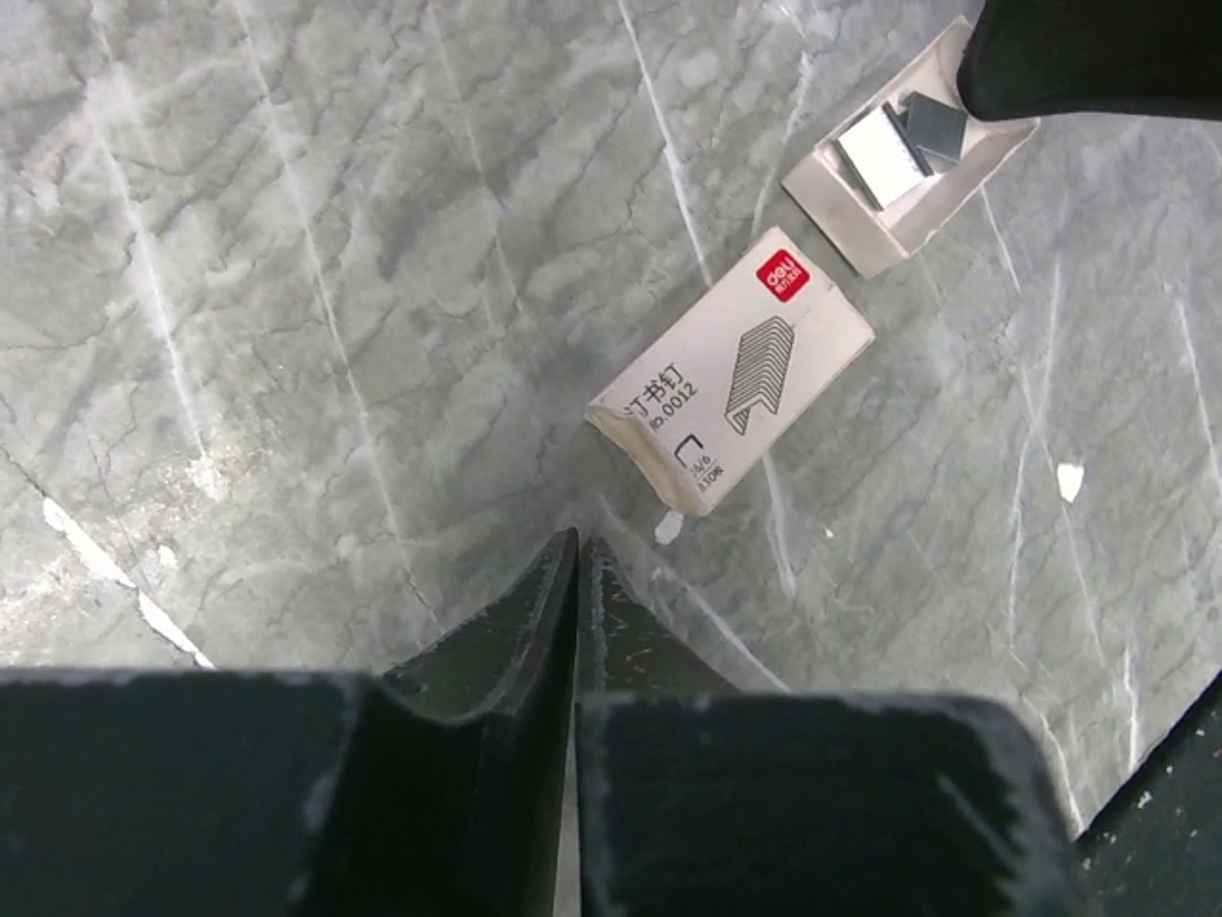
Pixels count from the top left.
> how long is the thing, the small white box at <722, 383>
5.3 cm
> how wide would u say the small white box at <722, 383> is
2.9 cm
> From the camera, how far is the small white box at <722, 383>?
14.4 cm
